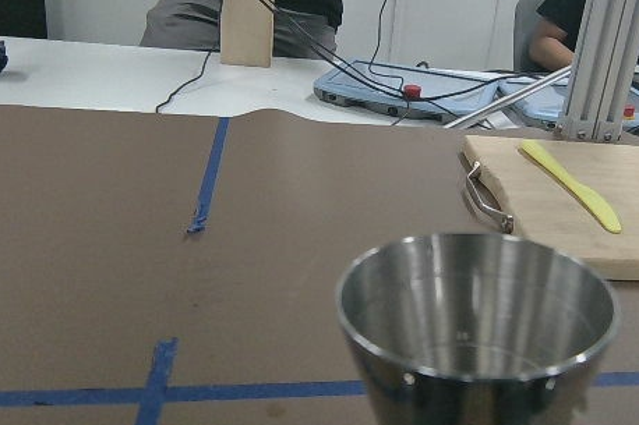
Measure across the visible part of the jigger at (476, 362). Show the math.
Physical size ≈ 4.0 cm
Opposite edges: (356, 362), (596, 362)
Apparent size = 596 - 356 = 240 px
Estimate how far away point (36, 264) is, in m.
0.393
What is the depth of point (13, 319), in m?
0.344
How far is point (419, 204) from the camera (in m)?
0.535
